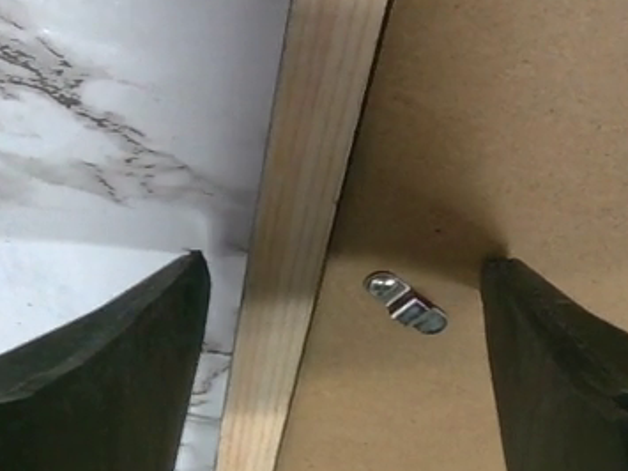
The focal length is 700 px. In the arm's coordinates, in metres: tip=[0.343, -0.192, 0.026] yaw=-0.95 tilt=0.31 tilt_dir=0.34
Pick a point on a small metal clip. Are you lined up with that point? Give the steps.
Small metal clip: at (407, 307)
Spot straight below the gripper: (348, 248)
Gap right in the picture ≈ 0.013 m
Gap up in the picture ≈ -0.018 m
Picture right, in the arm's axes = (cos(yaw), sin(yaw)) = (cos(-0.95), sin(-0.95)) = (0.582, -0.813)
Picture up, in the arm's axes = (-sin(yaw), cos(yaw)) = (0.813, 0.582)
Move = gap right · picture right + gap up · picture up = 0.013 · (0.582, -0.813) + (-0.018) · (0.813, 0.582) = (-0.007, -0.021) m
Target = tip + move = (0.343, -0.192) + (-0.007, -0.021) = (0.336, -0.213) m
Length of the move = √((-0.007)² + (-0.021)²) = 0.022 m
Lined up (within 0.02 m)? 0.022 ≥ 0.02, so no
